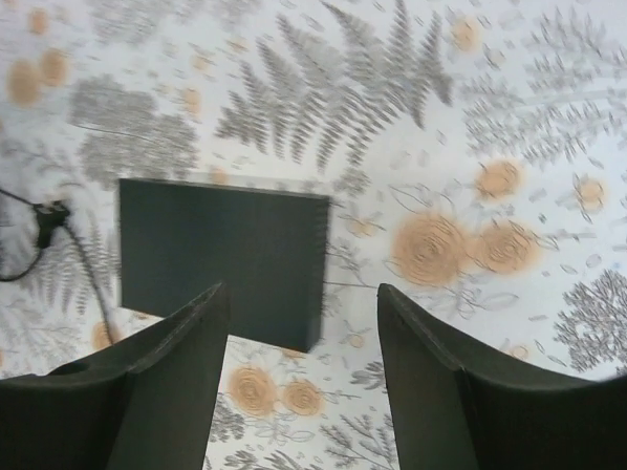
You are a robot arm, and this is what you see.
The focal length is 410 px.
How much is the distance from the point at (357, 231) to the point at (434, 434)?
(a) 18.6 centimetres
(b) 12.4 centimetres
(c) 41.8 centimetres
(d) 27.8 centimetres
a

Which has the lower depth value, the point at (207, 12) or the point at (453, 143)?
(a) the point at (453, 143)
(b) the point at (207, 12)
a

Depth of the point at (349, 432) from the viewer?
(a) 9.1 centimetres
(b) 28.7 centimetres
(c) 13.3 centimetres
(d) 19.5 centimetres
b

